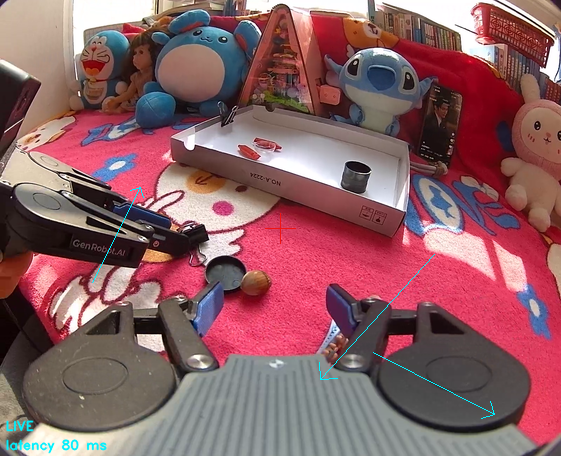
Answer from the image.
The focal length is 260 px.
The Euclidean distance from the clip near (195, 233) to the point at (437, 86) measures 51.5 cm.
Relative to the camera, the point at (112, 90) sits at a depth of 55.2 cm.
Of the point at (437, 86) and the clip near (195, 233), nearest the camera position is the clip near (195, 233).
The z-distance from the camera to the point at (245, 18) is 44.7 cm.
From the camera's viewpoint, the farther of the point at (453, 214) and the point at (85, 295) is the point at (453, 214).
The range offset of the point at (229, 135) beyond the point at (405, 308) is 22.8 cm.
